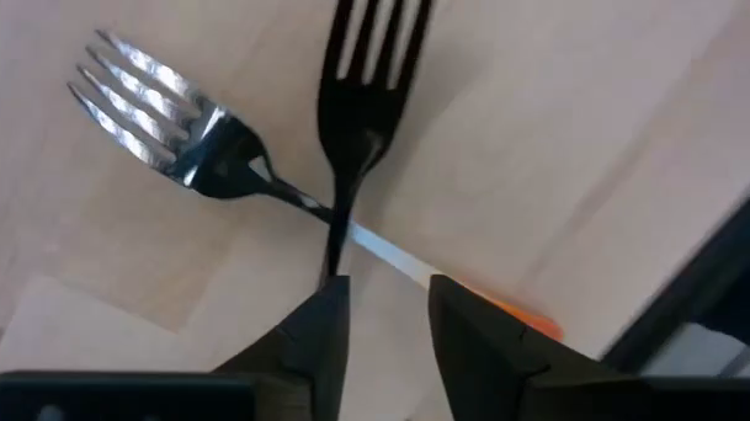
If this image were rotated a full 360 degrees, on which side of the dark-looking fork located at (363, 86) would the shiny orange-handled fork located at (165, 105) be, left or right? left
To open up the sideways distance to the shiny orange-handled fork located at (165, 105), should the arm shift right or left as seen by the wrist camera? right
